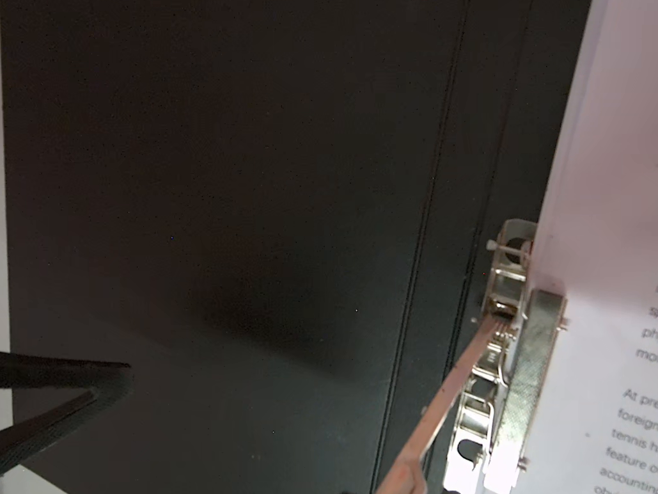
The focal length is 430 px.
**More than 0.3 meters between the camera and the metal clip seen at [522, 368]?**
no

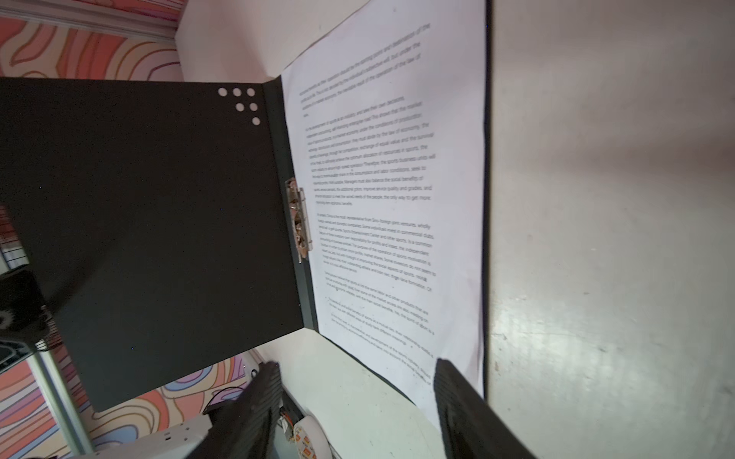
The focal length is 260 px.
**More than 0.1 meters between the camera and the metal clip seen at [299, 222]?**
yes

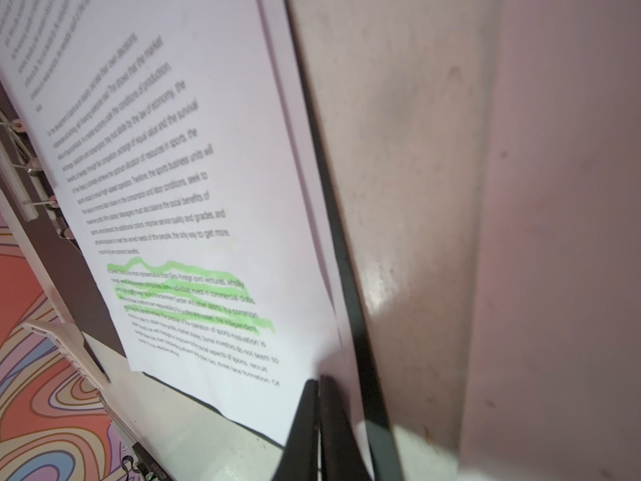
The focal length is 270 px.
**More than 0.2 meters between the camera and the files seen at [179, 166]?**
no

